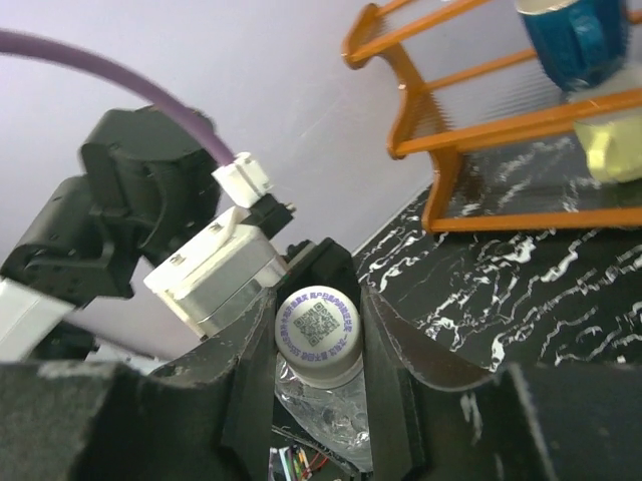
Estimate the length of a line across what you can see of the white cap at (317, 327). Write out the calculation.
Real size ≈ 3.6 cm
Edge pixels: (317, 286), (319, 387)
Size in the image = √((319 - 317)² + (387 - 286)²) = 101 px
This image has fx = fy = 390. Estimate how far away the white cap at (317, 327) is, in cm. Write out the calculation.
Distance from the camera = focal length × real size / size in the image = 390 × 3.6 / 101 = 13.9 cm
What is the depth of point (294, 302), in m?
0.132
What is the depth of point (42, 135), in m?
0.548
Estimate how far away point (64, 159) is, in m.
0.572
